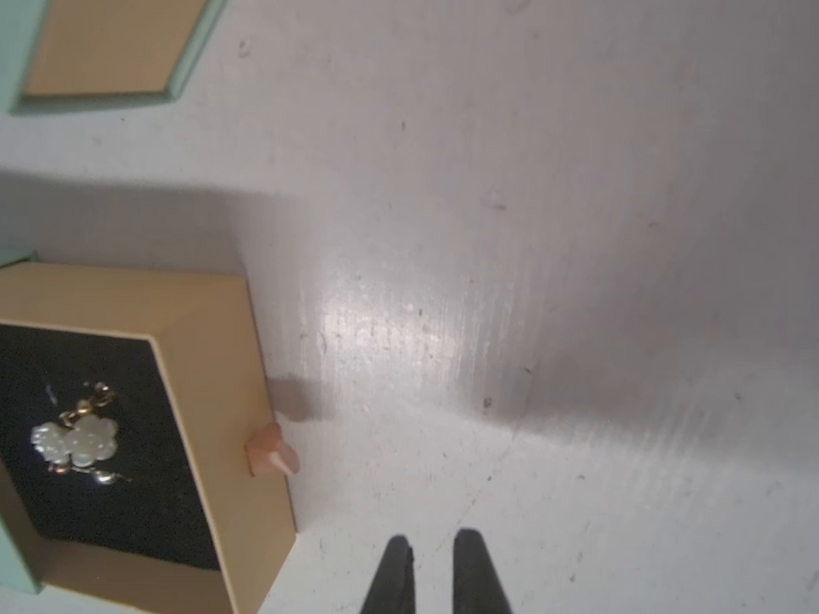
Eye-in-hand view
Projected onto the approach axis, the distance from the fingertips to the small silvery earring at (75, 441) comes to 37 mm.
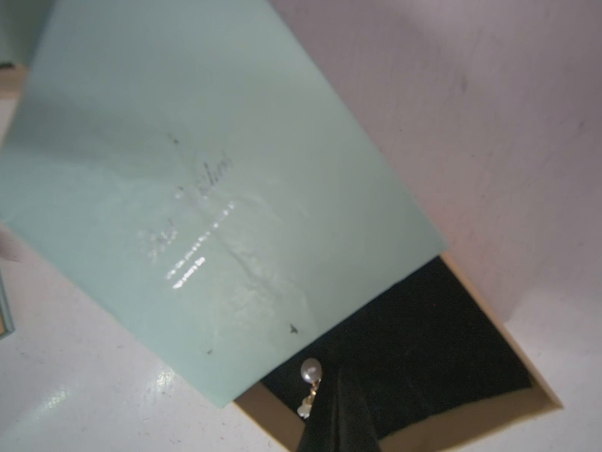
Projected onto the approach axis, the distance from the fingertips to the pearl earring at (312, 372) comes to 14 mm.
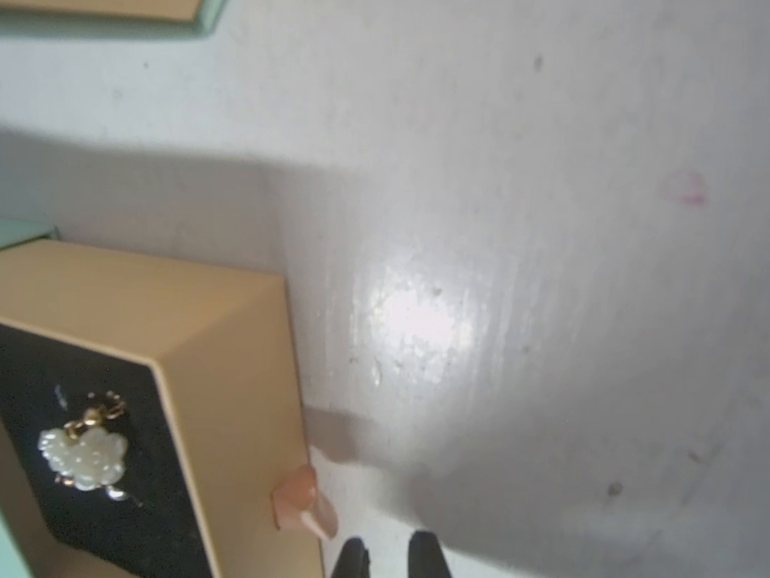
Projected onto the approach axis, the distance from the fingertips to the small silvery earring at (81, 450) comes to 21 mm.
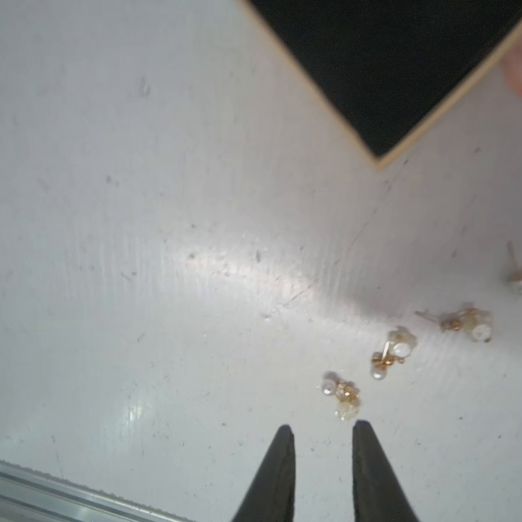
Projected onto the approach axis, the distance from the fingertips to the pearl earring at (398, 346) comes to 39 mm.
